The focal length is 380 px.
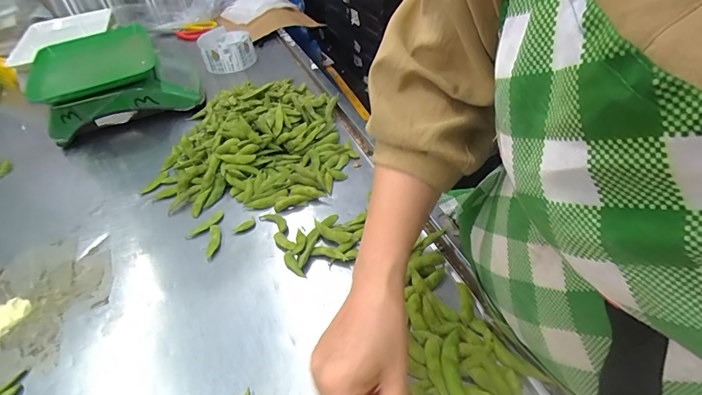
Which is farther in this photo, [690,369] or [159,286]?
[159,286]

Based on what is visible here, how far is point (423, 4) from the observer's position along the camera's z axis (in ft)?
1.037

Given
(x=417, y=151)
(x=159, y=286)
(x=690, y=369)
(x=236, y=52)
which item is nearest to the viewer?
(x=690, y=369)

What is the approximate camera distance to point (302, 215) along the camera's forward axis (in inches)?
21.84

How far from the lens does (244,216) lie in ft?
1.829

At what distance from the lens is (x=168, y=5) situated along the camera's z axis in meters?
1.100

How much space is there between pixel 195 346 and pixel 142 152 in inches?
18.80

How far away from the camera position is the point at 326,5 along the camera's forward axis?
1.167 metres

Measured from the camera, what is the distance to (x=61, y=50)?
0.784 m

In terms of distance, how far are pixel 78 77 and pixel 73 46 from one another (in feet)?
0.428

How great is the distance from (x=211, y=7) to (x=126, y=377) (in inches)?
42.59

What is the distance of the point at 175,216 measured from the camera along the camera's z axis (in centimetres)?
56.9

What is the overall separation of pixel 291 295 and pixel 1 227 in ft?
1.641

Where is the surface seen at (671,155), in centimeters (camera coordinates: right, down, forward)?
(10.9, -1.4, 13.0)

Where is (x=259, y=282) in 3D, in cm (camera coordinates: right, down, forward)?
(-11.4, 10.5, 47.1)

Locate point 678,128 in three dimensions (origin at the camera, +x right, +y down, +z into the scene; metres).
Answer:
(0.107, -0.022, 0.124)

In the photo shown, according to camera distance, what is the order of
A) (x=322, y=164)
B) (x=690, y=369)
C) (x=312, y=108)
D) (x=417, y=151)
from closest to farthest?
(x=690, y=369) → (x=417, y=151) → (x=322, y=164) → (x=312, y=108)

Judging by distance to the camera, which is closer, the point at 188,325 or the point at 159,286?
the point at 188,325

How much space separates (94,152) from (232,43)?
37.8 cm

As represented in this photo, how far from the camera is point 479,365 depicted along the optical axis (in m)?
0.355

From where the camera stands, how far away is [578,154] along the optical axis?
0.161m

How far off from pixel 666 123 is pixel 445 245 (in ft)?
1.211

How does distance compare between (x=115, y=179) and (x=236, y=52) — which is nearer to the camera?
(x=115, y=179)
